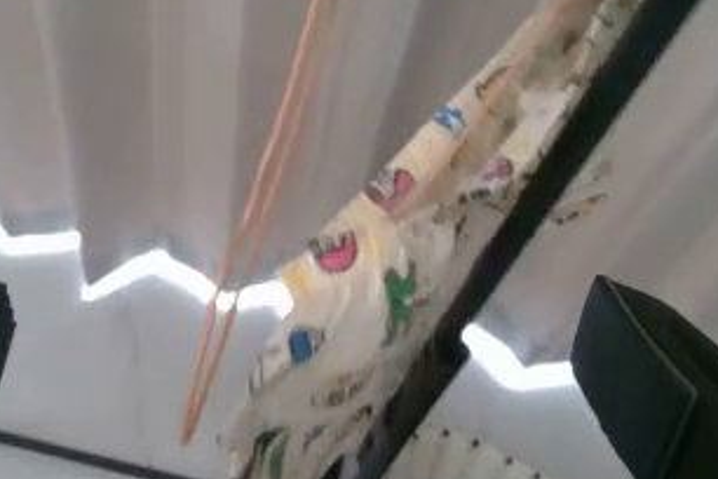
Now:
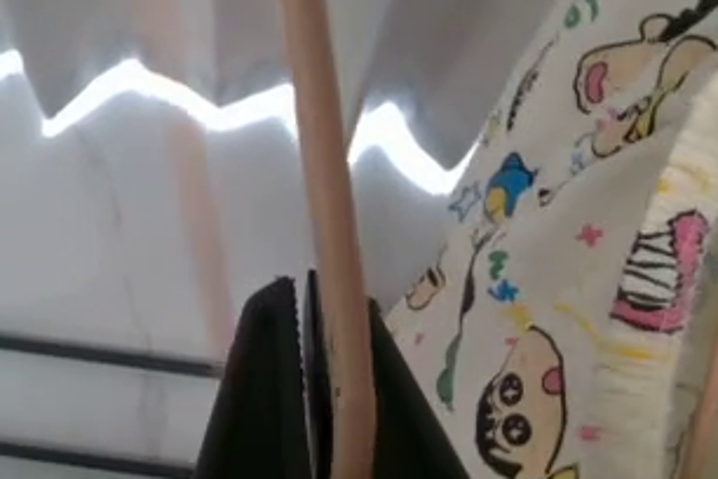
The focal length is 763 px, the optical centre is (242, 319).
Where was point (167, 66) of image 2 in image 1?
[187, 257]
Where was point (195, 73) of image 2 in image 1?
[209, 263]
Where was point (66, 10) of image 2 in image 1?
[119, 202]
